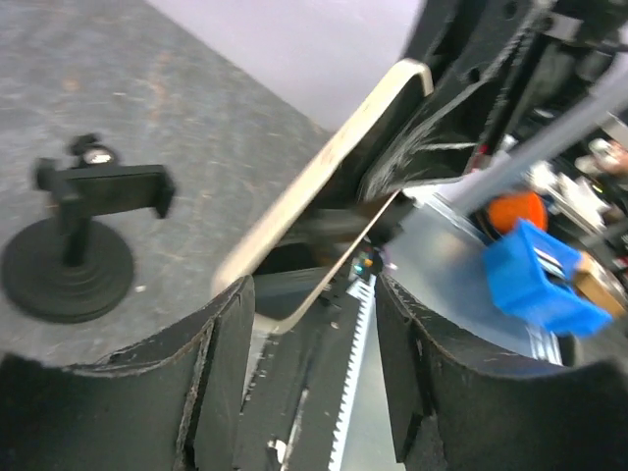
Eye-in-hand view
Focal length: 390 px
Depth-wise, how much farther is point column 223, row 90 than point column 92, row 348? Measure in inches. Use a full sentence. How much farther point column 223, row 90 is than point column 92, row 348 from the camera: 11.5in.
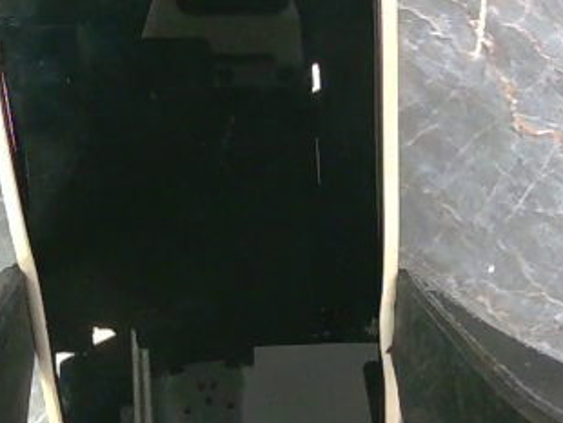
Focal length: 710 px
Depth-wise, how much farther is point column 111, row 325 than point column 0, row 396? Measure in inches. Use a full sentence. How much farther point column 111, row 325 is than point column 0, row 396 from the camera: 1.2in.
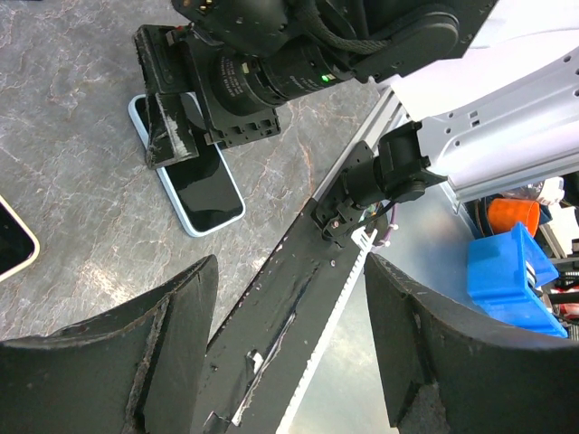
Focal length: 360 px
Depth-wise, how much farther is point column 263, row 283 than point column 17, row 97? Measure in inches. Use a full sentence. How much farther point column 263, row 283 is than point column 17, row 97 from the camera: 4.4in.
